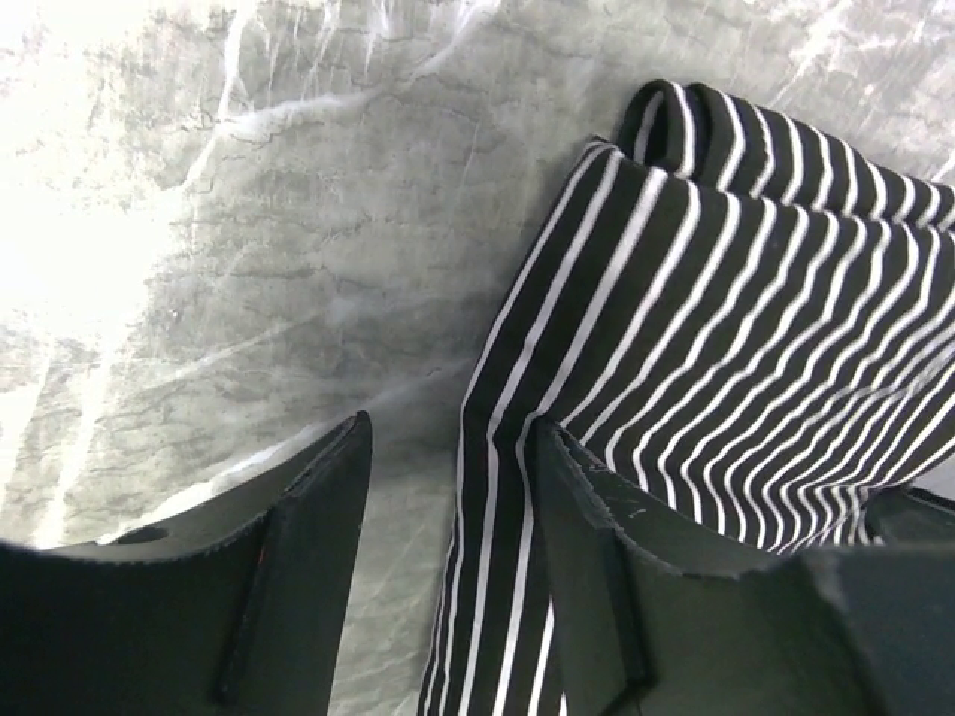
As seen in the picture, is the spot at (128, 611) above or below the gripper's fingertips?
below
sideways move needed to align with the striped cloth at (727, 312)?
6.9 cm right
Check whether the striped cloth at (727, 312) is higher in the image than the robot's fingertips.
yes
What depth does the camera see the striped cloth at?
about 14.6 cm
